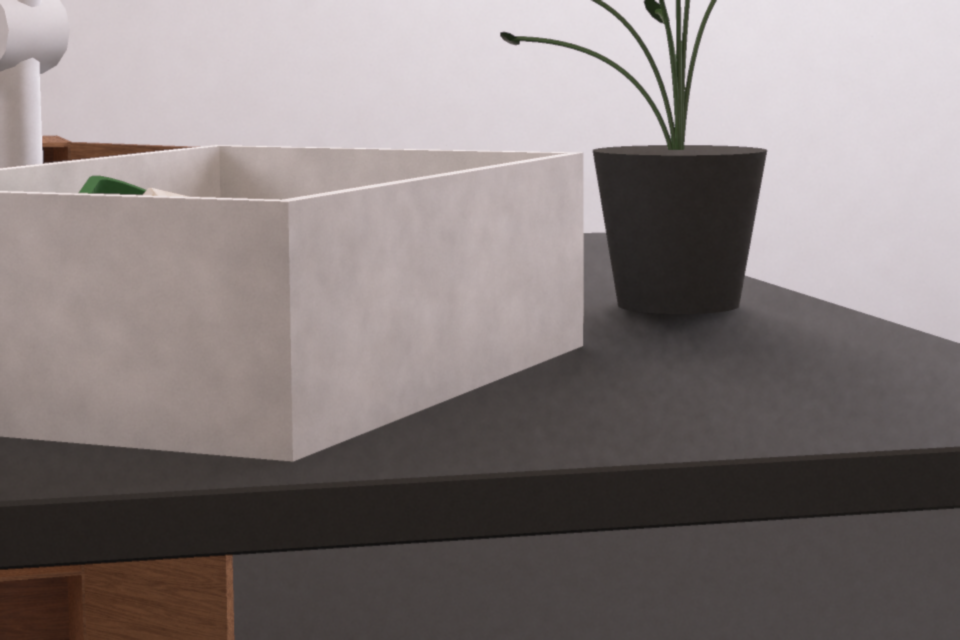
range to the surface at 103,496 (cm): 91.7
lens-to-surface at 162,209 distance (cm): 99.6
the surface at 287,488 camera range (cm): 93.5
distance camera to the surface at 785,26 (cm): 469.6
